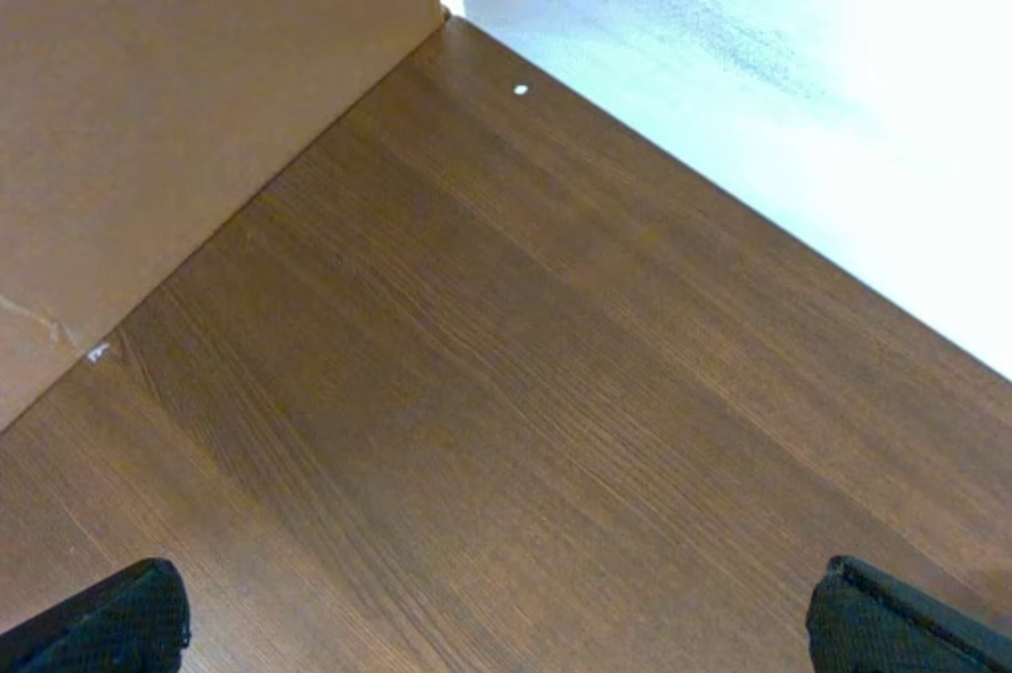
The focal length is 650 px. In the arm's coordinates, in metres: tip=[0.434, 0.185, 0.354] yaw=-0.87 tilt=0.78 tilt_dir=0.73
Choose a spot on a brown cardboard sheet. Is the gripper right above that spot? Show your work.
Brown cardboard sheet: at (84, 122)
Where the gripper would land: (520, 581)
Gap right in the picture ≈ -0.267 m
Gap up in the picture ≈ 0.262 m
Picture right, in the arm's axes = (cos(yaw), sin(yaw)) = (cos(-0.87), sin(-0.87)) = (0.645, -0.764)
Picture up, in the arm's axes = (-sin(yaw), cos(yaw)) = (0.764, 0.645)
Move = gap right × picture right + gap up × picture up = -0.267 × (0.645, -0.764) + 0.262 × (0.764, 0.645) = (0.028, 0.373) m
New position = tip + move = (0.434, 0.185) + (0.028, 0.373) = (0.462, 0.558) m
Length of the move = √(0.028² + 0.373²) = 0.374 m
Lined up (within 0.02 m)? 0.374 ≥ 0.02, so no
